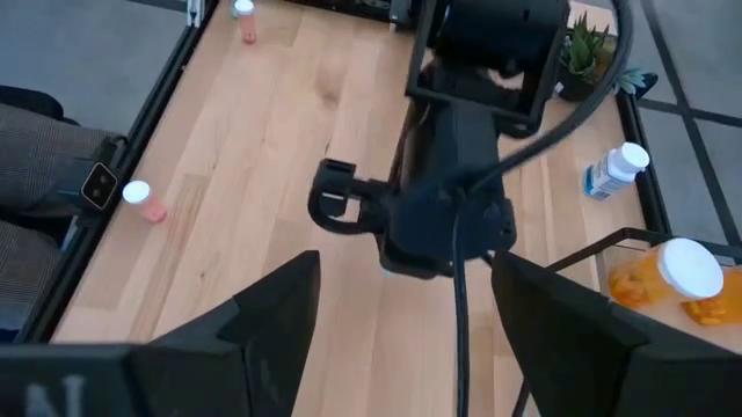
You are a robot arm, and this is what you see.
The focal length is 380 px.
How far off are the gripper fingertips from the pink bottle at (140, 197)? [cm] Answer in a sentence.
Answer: The gap from the gripper tips to the pink bottle at (140, 197) is around 38.6 centimetres.
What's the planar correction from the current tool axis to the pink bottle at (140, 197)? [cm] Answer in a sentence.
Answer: The in-plane displacement from the gripper axis to the pink bottle at (140, 197) amounts to 25.8 centimetres to the left and 7.5 centimetres down.
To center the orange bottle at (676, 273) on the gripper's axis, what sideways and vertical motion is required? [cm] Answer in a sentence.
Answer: The sideways and vertical offset from the gripper's axis to the orange bottle at (676, 273) is 21.1 centimetres to the right and 8.5 centimetres down.
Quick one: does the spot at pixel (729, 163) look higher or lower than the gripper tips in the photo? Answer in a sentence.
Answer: The spot at pixel (729, 163) is higher in the photo.
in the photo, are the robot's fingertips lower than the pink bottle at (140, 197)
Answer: Yes.
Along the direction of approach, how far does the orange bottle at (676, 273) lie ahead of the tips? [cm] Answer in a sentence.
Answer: The forward distance from the fingertips along the gripper's axis to the orange bottle at (676, 273) is 14.0 centimetres.
